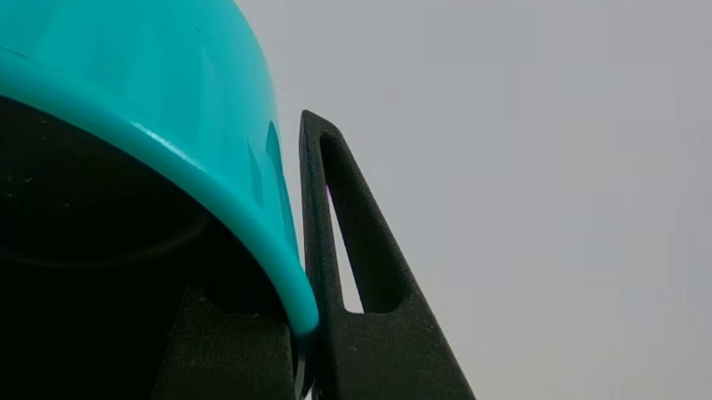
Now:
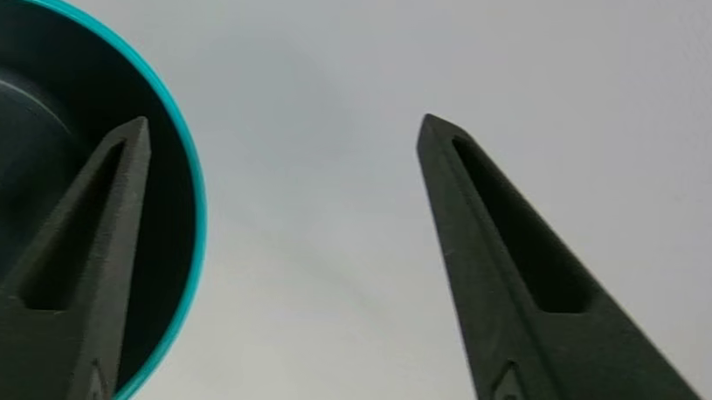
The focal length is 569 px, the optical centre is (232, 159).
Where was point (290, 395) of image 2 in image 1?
out of view
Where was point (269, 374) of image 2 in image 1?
out of view
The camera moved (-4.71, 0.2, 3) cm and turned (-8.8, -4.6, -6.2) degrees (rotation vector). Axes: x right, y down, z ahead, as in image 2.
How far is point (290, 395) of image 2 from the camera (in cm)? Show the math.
Match in image 1: out of view, so can't triangulate
Depth by eye ~ 29.8 cm
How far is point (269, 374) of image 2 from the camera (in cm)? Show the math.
Match in image 1: out of view, so can't triangulate
Depth by eye ~ 29.8 cm
